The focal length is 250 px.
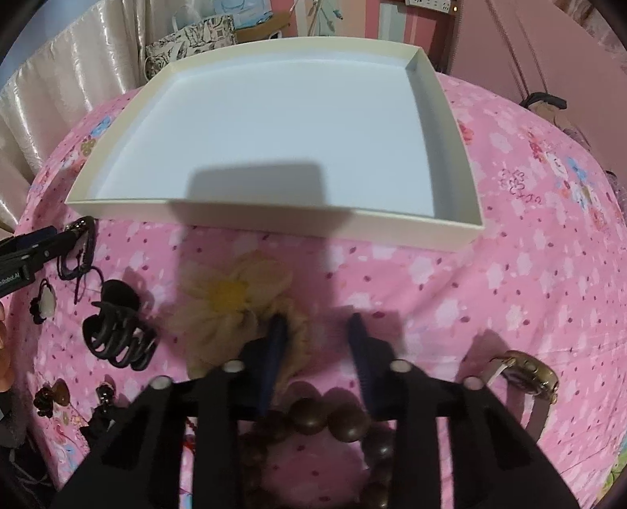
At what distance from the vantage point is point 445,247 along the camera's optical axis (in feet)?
0.42

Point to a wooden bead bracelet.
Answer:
[327,422]

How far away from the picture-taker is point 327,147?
0.547 feet

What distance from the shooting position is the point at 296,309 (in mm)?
126

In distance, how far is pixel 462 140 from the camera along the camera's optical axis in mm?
122

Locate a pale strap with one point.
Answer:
(528, 374)

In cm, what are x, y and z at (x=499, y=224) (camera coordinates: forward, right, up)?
(13.1, 12.4, 2.0)

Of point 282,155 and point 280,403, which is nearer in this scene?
point 280,403

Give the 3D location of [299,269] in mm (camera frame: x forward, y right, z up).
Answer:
(136, -8, -8)

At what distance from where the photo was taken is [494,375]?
8.8 cm

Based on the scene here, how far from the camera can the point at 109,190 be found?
0.585 ft

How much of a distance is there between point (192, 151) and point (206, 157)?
0.068 ft

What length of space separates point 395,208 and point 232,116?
16.4cm

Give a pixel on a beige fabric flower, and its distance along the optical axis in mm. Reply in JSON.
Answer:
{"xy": [231, 297], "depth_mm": 126}

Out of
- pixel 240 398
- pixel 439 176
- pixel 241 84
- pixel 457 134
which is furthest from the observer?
pixel 241 84

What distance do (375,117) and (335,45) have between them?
0.12 metres

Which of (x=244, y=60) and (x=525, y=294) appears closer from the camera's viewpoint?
(x=525, y=294)

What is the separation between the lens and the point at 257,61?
227mm

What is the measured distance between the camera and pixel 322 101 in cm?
18.9

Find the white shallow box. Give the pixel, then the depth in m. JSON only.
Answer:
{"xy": [275, 217], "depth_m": 0.126}

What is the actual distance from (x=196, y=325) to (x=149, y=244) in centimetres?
7.7
